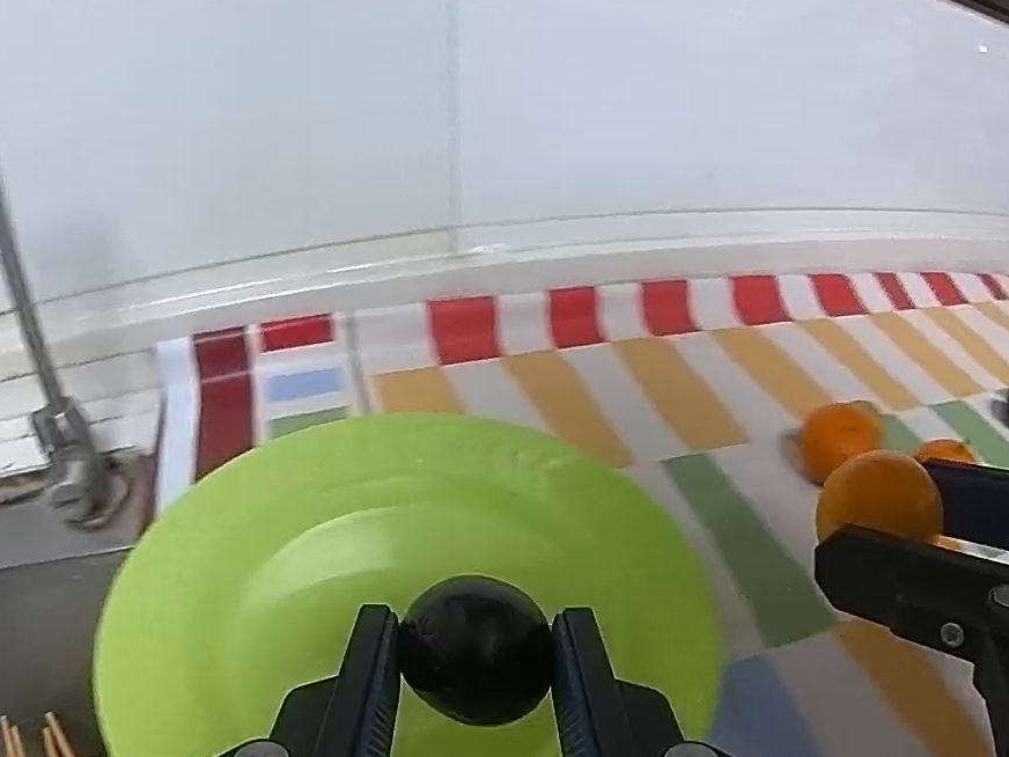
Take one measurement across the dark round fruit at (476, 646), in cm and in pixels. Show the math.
Physical size ≈ 2.6 cm
Opposite edges: (476, 575), (476, 726)
Apparent size = 726 − 575 = 151 px
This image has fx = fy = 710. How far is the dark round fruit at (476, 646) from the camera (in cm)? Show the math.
Depth = focal length × physical size / apparent size = 710 × 2.6 / 151 = 12.2 cm
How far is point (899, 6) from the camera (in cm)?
37.0
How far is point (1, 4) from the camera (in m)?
0.243
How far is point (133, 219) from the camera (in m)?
0.340
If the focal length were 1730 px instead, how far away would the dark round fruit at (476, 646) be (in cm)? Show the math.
Depth = focal length × physical size / apparent size = 1730 × 2.6 / 151 = 29.8 cm
